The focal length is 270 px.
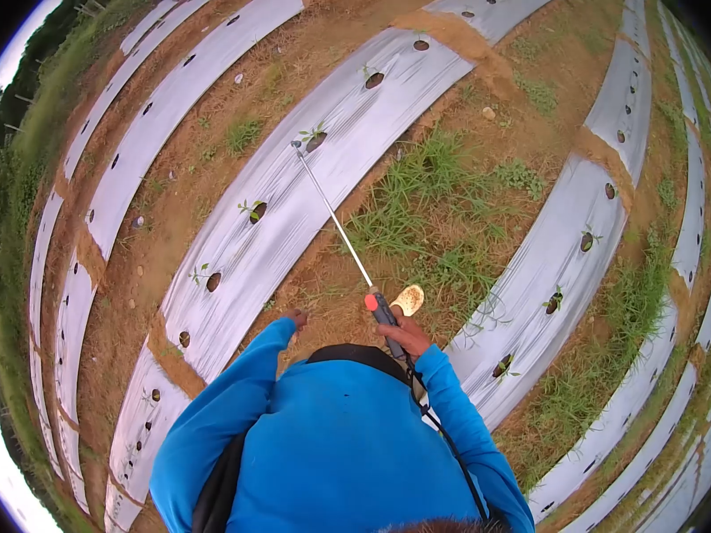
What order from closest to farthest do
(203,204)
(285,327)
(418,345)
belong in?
(418,345) < (285,327) < (203,204)

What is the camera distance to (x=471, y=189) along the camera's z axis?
3.997 ft

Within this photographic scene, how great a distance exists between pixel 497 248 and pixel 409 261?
1.463ft

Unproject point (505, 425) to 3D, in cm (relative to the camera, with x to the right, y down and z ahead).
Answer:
(90.5, 94.7, 124.5)

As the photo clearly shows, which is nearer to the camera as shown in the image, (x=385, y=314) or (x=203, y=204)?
(x=385, y=314)

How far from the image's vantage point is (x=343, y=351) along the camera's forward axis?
55.5 centimetres

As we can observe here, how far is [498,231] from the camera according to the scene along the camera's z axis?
46.95 inches

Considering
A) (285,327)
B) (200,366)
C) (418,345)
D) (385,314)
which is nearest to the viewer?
(418,345)

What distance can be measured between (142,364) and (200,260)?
99.1 centimetres

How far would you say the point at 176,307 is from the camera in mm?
1297

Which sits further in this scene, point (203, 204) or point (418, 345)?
point (203, 204)

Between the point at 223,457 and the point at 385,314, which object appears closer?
the point at 223,457

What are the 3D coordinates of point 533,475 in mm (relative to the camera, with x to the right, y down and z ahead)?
(1182, 1364, 1094)

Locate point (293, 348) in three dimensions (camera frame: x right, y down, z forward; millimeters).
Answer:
(-326, 431, 1370)

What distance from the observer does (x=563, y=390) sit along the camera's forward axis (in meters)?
1.142

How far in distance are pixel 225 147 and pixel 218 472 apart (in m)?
1.674

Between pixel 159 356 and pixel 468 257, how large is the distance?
183.3 centimetres

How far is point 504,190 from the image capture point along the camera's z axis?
1.249 meters

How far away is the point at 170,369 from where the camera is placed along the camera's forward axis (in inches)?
49.59

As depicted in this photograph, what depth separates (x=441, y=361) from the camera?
1.450 ft

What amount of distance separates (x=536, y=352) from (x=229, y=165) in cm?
192.7

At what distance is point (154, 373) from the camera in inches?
51.90

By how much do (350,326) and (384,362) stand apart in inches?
31.32
